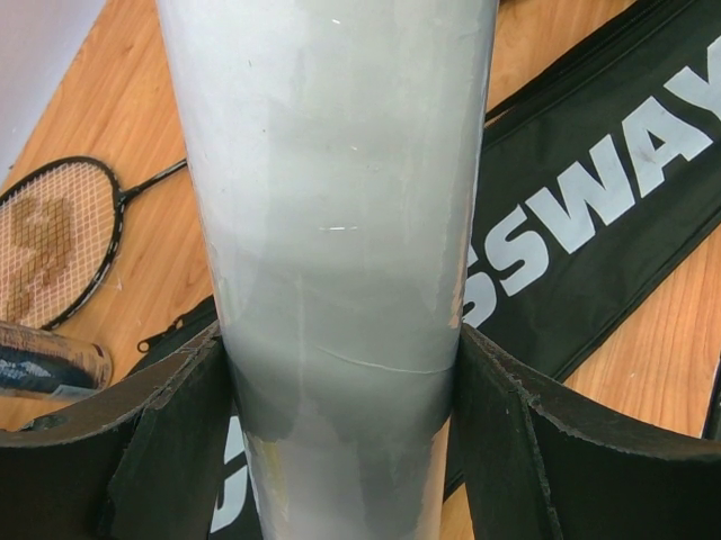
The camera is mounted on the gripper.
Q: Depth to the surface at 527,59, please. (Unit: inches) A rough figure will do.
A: The camera is 15 inches from the surface at 527,59.
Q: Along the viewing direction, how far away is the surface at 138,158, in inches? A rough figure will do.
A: Somewhere near 19 inches.
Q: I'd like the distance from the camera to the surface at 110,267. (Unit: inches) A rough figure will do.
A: Close to 18 inches.
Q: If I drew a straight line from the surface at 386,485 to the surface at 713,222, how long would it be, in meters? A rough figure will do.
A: They're about 0.27 meters apart.
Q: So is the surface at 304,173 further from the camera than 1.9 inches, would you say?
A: Yes.
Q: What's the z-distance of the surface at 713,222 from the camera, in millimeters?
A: Somewhere near 284 millimeters.
